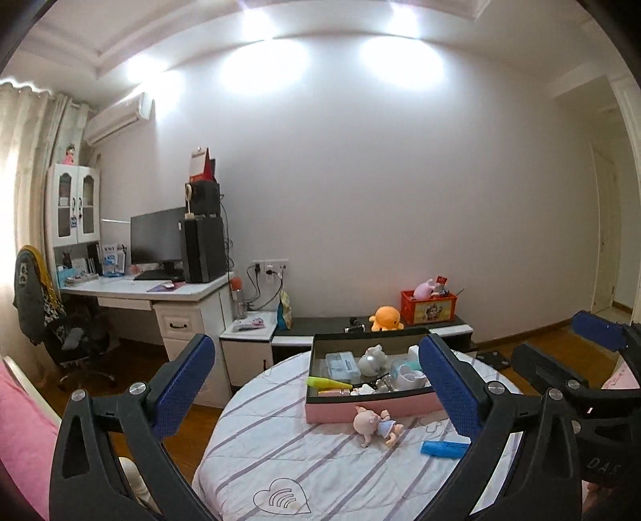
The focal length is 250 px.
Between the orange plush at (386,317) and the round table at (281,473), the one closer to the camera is the round table.
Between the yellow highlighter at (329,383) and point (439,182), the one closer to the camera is the yellow highlighter at (329,383).
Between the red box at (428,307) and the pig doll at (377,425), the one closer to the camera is the pig doll.
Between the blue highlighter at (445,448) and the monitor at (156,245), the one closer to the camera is the blue highlighter.
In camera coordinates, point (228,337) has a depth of 1272 mm.
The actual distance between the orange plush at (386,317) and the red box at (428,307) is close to 297 mm.
